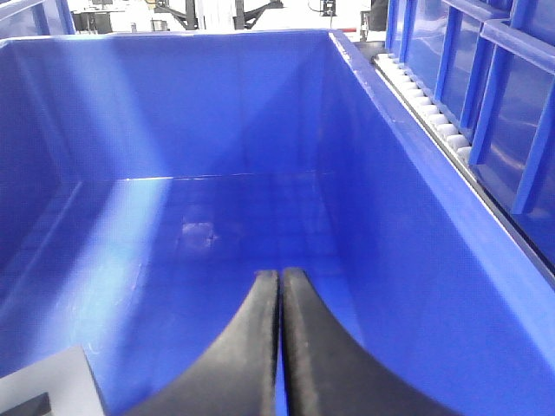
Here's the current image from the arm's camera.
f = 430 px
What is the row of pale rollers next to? It is next to the blue containers on the right side.
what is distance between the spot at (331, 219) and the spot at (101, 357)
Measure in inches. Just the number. 9.4
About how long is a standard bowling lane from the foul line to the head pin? About 18 metres (60 feet)
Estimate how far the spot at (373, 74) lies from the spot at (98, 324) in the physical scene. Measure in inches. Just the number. 11.5
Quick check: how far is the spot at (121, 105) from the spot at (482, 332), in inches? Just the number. 17.0
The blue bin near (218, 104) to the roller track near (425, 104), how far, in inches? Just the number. 14.6
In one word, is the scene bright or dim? Bright
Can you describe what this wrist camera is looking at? The view looks down into a large, deep blue bin with smooth walls and a flat floor that looks empty apart from a faint pale mark. A dark gripper reaches in from the bottom edge, and a grey object sits in the lower left corner. More blue containers and a strip of pale rollers can be seen beyond the right side.
